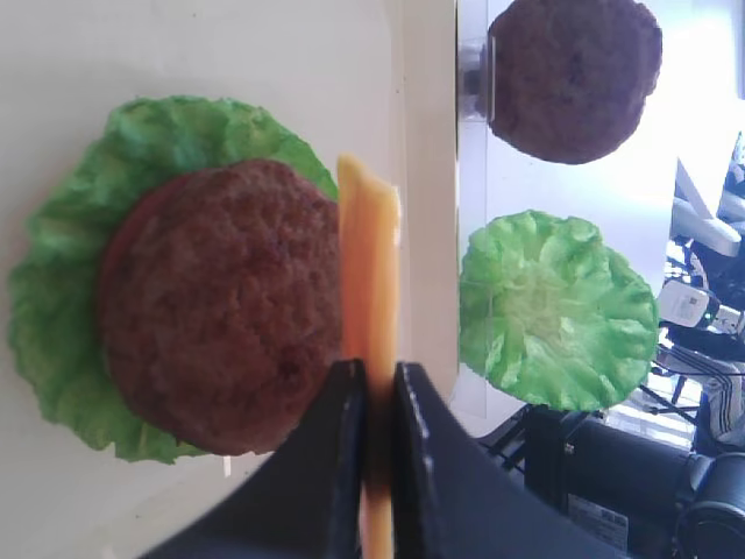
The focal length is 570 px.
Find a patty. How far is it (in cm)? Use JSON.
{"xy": [221, 308], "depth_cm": 16.7}
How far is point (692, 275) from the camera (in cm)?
115.3
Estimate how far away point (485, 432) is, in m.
0.40
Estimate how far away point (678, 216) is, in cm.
117.6
